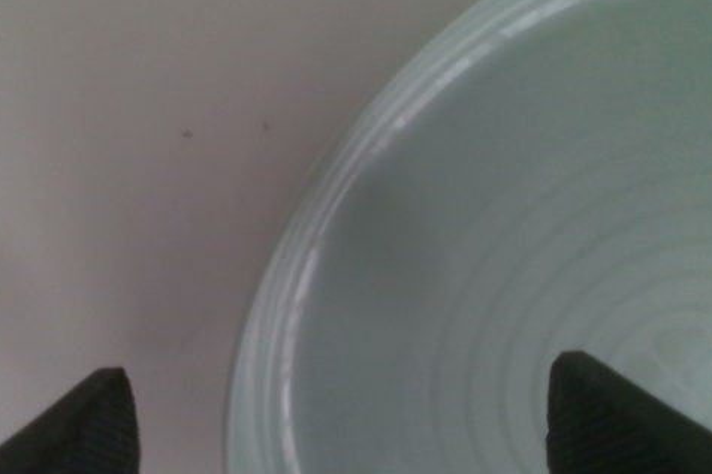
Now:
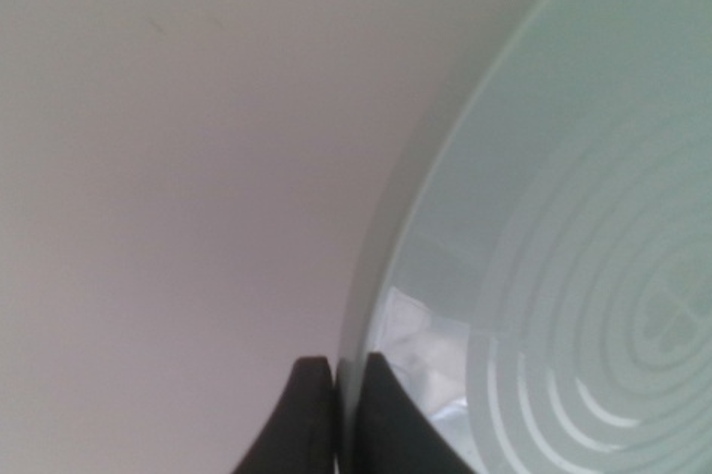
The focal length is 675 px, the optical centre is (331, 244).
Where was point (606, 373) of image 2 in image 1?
out of view
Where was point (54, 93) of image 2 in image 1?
[87, 211]
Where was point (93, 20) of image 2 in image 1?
[137, 115]
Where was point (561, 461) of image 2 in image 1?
out of view
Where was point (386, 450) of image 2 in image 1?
on the gripper
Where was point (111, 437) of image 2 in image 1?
out of view
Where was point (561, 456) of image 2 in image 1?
out of view
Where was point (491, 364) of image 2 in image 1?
out of view
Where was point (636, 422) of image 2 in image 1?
out of view
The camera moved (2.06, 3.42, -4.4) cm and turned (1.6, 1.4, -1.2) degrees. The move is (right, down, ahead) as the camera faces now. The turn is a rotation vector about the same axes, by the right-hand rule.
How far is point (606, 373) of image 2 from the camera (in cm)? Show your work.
In image 1: out of view, so can't triangulate
Depth by eye ≈ 15.7 cm
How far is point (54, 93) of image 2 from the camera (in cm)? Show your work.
In image 1: (87, 211)
Lens distortion: small
Without the rotation = (87, 211) rotated by (-1.6, -1.4, 1.2) degrees = (69, 224)
Parallax in y = 224 - 93 = 131 px
Pixels from centre = 224 - 244 = -20 px
Depth = (focal length · move down - pixels from centre · move ahead) / parallax = (675 · 3.42 - (-20) · (-4.4)) / 131 = (2308.5 - 88) / 131 = 2220.5 / 131 = 17.0 cm
